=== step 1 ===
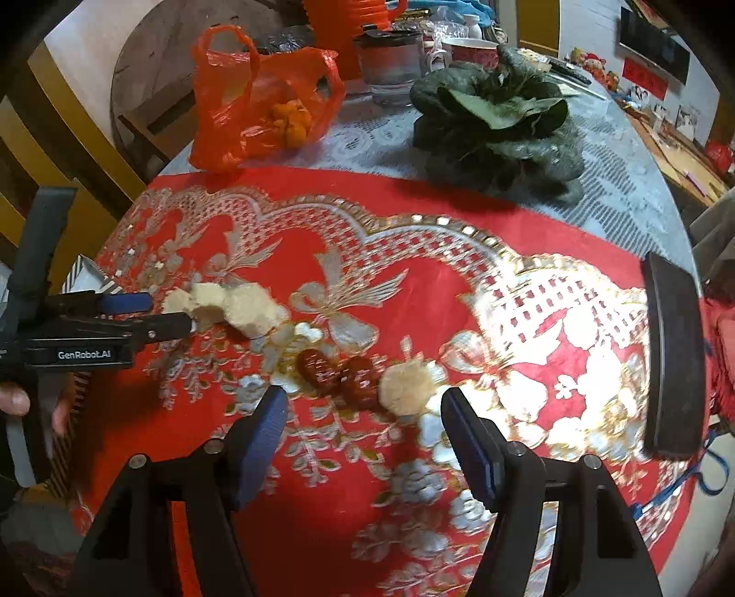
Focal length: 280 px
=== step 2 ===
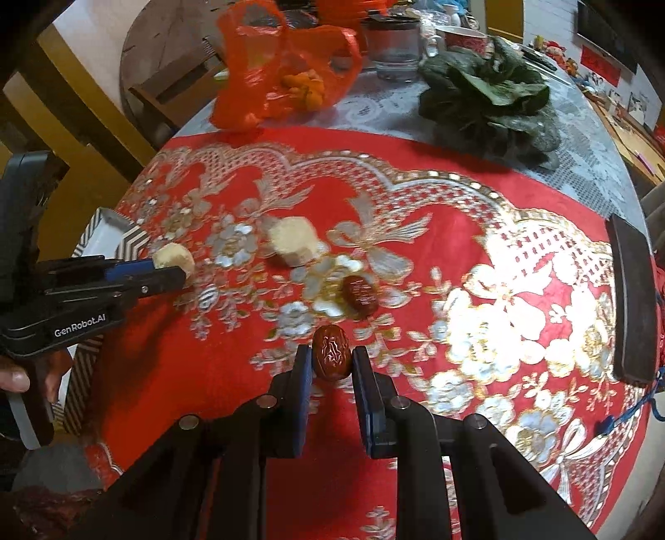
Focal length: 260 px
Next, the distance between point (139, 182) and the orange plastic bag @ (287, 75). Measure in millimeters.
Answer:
332 millimeters.
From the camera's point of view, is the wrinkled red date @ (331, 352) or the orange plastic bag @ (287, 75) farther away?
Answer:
The orange plastic bag.
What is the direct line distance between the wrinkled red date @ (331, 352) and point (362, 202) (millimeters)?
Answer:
134 millimeters.
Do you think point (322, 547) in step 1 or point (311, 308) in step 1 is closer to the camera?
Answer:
Point (322, 547) in step 1.
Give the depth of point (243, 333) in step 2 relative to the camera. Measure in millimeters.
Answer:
180 millimeters.
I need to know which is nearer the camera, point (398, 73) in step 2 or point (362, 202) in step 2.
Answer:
Point (362, 202) in step 2.
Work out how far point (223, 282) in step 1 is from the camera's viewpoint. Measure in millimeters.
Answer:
212 millimeters.
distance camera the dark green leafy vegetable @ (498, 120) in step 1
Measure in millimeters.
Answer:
147 millimeters.
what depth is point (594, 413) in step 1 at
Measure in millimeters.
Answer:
117 millimeters.
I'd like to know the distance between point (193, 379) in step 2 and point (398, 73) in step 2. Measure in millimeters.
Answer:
450 millimeters.
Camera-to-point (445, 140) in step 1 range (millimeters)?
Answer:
218 millimeters.
